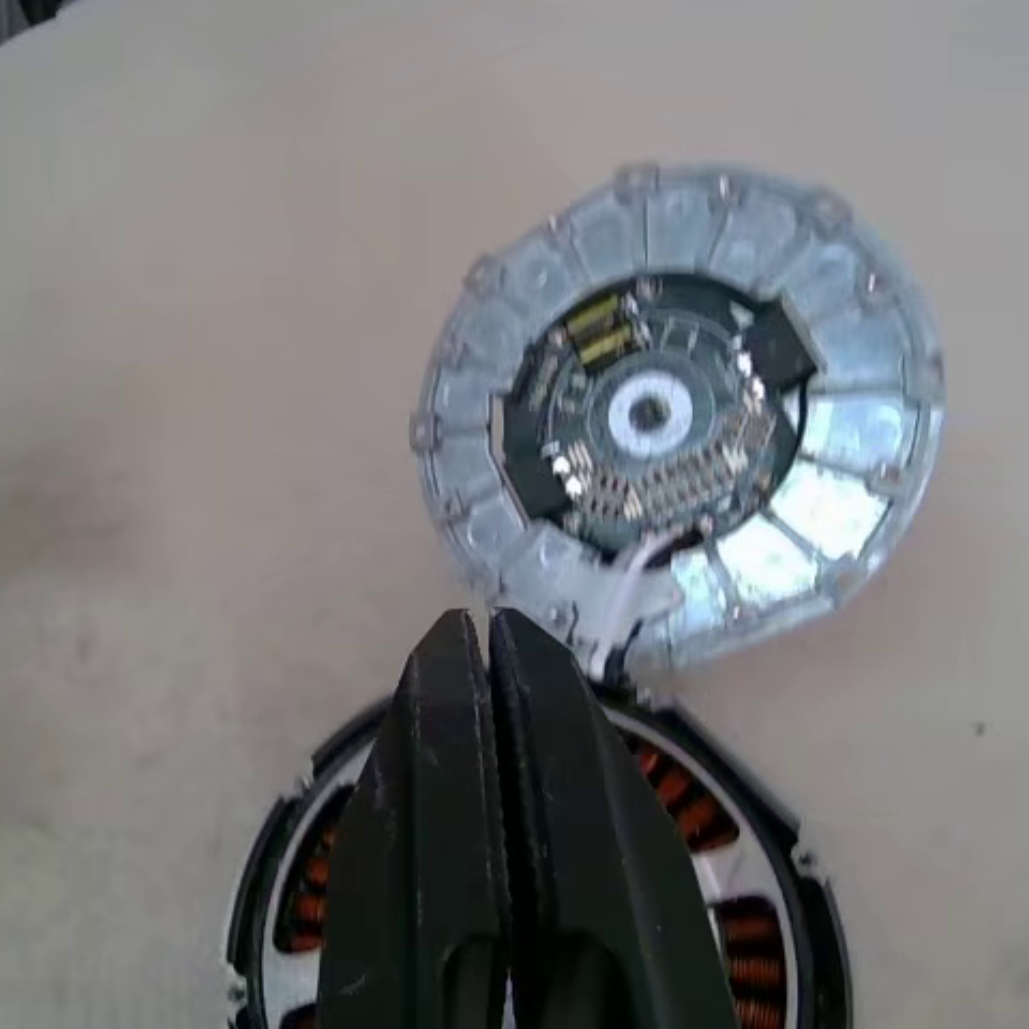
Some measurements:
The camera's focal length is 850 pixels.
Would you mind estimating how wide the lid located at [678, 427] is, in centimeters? 8.5 centimeters.
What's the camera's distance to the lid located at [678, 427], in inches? 5.7 inches.
